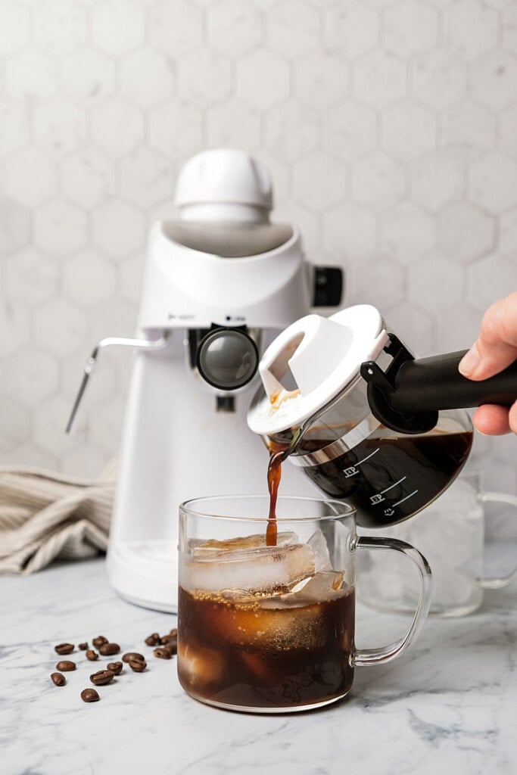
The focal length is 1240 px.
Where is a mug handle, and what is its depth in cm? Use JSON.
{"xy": [421, 605], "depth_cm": 62.4}
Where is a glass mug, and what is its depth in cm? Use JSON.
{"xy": [275, 602], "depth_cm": 59.4}
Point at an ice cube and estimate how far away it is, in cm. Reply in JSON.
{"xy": [248, 569], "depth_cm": 59.5}
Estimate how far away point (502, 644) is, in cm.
72.0
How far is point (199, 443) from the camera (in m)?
0.825
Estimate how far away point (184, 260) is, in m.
0.777
